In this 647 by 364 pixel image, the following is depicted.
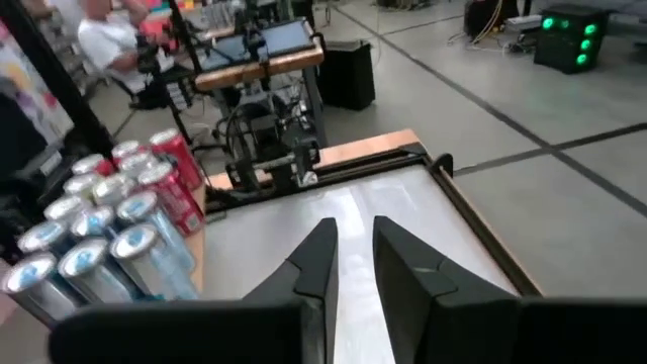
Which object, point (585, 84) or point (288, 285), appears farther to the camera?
point (585, 84)

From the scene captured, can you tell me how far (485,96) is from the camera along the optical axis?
9.108 ft

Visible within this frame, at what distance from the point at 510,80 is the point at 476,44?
106.9 cm

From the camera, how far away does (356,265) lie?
638 millimetres

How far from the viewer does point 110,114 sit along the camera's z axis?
3.87 meters

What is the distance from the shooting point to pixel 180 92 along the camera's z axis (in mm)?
2245

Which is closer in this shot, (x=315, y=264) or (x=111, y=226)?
(x=315, y=264)

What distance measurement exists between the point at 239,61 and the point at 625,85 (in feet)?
9.45

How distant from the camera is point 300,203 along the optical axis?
32.69 inches

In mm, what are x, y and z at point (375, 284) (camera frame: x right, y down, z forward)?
(93, 186, 596)

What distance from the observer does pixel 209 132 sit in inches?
124.74

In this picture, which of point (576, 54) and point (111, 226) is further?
point (576, 54)

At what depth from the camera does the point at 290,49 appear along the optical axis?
6.879 ft

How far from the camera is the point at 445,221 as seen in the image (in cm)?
68.6

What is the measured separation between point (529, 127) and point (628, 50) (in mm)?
1746

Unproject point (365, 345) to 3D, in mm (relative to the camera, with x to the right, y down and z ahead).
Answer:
(64, 255, 510)

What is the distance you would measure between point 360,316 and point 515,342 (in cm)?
54.9
